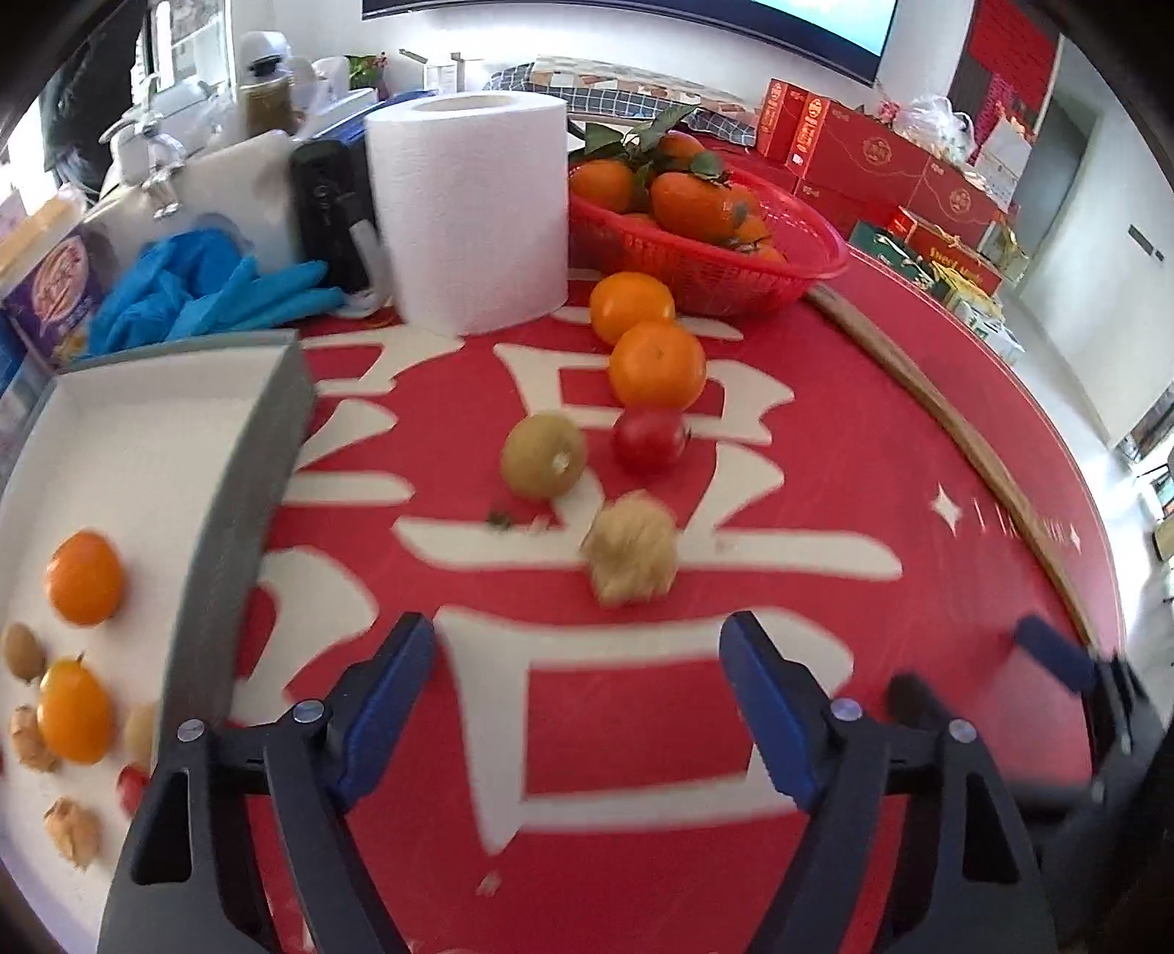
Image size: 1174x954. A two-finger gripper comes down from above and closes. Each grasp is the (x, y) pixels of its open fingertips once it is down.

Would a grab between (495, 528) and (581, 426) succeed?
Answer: Yes

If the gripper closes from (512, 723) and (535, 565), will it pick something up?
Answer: No

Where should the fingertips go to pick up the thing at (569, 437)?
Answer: [[470, 468], [616, 477]]

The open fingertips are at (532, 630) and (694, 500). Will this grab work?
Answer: Yes

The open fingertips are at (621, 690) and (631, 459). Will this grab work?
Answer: No

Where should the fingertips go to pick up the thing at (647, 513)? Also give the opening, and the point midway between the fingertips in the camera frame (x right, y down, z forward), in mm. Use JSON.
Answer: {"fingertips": [[553, 527], [701, 600]], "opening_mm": 50, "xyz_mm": [15, 18, 131]}

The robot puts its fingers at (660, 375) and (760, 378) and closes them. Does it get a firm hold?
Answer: No

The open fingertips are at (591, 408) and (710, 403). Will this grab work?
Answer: Yes

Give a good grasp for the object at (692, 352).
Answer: [[577, 406], [723, 418]]

